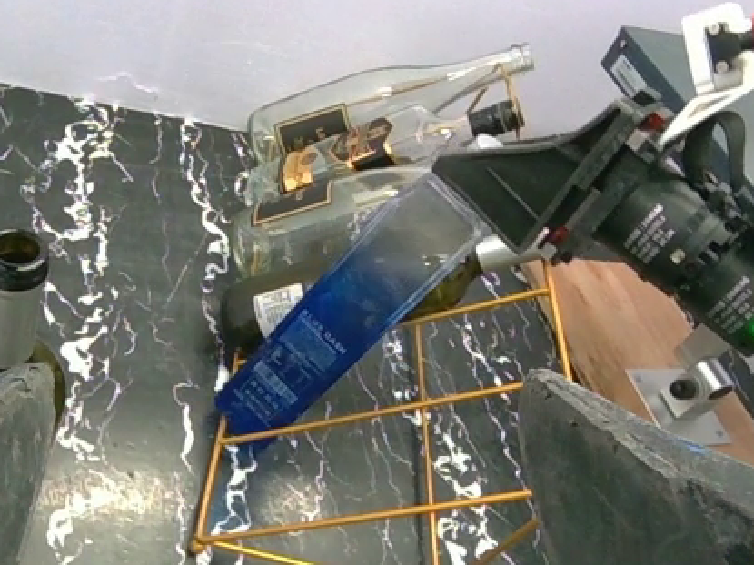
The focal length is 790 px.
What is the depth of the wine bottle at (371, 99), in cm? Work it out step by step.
True size ~ 29.5 cm
Endpoints: (251, 136), (529, 53)
Size in the image = sqrt((529 - 251)**2 + (136 - 53)**2) = 290 px
Distance from the camera = focal length * true size / size in the image = 790 * 29.5 / 290 = 80.4 cm
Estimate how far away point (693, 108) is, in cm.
39.8
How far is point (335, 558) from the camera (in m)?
0.62
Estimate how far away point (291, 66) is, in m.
0.89
